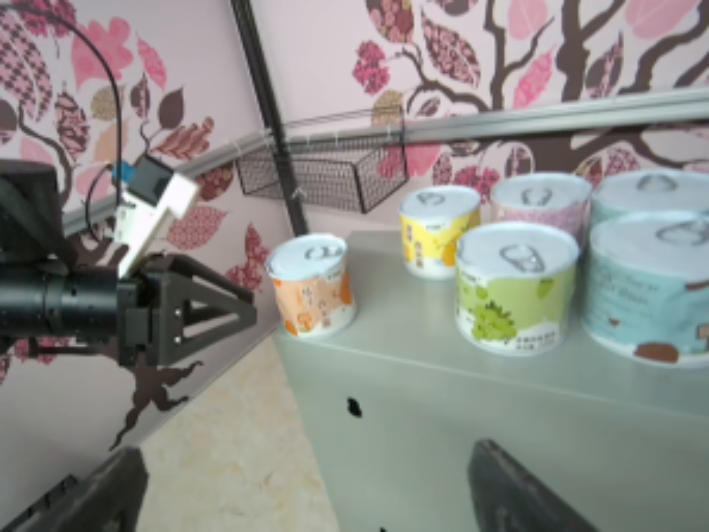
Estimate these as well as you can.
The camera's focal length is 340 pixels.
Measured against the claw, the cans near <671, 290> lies right.
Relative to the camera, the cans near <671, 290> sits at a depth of 18 centimetres.
